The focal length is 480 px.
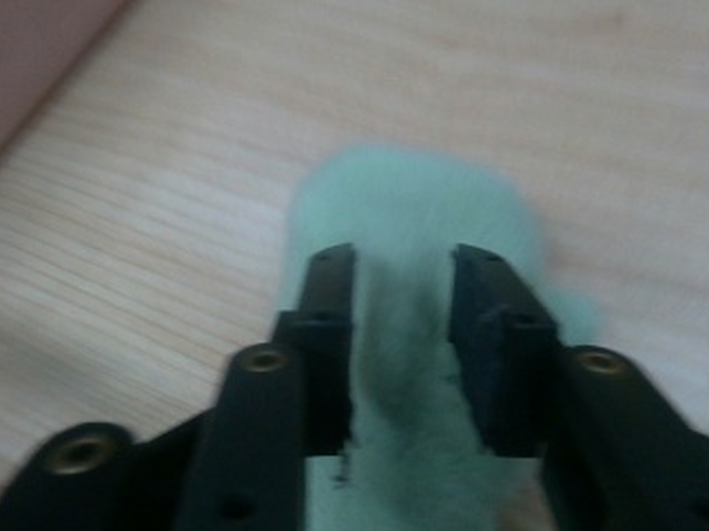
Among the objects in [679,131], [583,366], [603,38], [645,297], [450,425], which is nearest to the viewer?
[583,366]

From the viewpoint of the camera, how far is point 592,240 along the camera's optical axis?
13.8cm

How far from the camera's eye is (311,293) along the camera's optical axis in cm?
8.4

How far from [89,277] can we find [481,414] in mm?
134

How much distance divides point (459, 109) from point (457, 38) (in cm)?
3.5

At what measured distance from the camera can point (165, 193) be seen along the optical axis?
0.551 ft

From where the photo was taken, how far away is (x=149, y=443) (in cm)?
6.4

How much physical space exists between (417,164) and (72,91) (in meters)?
0.15

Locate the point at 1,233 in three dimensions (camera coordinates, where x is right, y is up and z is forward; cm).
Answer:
(-12.6, 1.2, 17.1)

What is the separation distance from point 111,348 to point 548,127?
154 millimetres

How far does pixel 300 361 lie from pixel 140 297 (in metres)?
0.10

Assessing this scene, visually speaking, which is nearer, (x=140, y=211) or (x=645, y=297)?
(x=645, y=297)

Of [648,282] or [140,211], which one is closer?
[648,282]

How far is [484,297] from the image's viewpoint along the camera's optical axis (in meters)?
0.08

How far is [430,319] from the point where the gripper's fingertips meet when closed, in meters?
0.01

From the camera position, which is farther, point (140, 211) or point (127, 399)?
point (140, 211)

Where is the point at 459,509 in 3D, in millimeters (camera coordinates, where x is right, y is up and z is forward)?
(20, -47, 93)

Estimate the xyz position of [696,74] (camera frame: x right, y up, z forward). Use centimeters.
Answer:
(11.3, 6.3, 15.7)

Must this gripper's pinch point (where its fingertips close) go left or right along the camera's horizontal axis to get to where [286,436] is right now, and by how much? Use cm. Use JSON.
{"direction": "left", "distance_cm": 1.7}

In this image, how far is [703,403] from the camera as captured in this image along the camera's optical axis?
0.12 m

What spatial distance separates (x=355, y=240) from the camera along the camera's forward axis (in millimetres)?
135

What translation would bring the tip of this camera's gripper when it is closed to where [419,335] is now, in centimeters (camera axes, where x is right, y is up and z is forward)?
(0.6, -1.0, 0.1)

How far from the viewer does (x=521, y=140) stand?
156 mm

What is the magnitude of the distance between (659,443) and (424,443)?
51mm

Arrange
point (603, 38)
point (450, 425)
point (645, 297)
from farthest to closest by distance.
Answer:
1. point (603, 38)
2. point (645, 297)
3. point (450, 425)

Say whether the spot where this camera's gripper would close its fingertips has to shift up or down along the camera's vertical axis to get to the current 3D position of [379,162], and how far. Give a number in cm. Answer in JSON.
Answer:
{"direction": "up", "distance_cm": 3.9}

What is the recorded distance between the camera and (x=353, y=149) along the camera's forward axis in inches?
6.39
